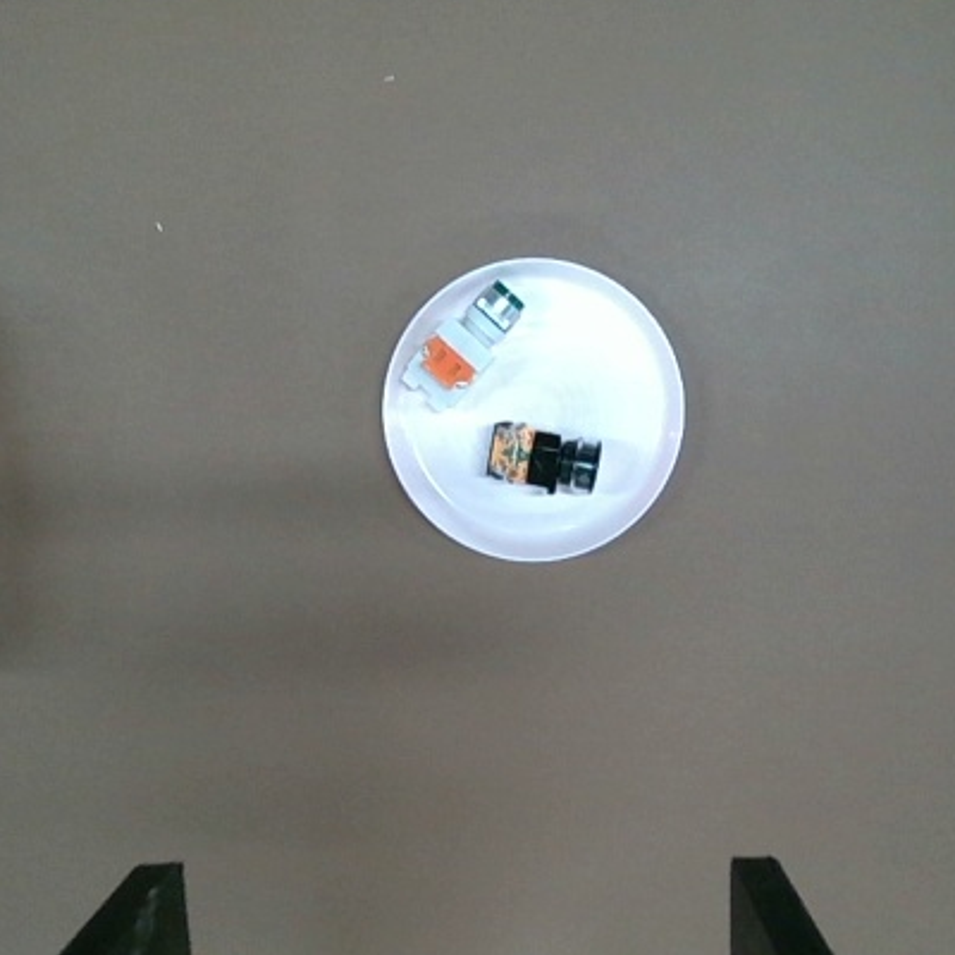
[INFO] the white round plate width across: 186 mm
